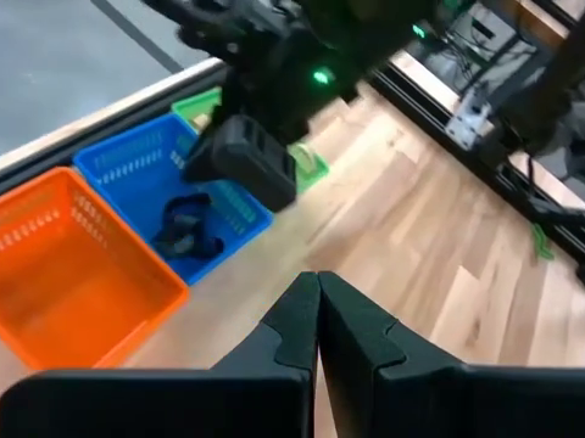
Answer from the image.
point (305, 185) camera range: 43.4 cm
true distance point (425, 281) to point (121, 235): 36.7 cm
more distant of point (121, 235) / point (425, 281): point (425, 281)
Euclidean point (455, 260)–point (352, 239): 16.3 cm
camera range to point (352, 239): 49.4 cm
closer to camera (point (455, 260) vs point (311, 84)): point (311, 84)
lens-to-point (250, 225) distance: 40.2 cm
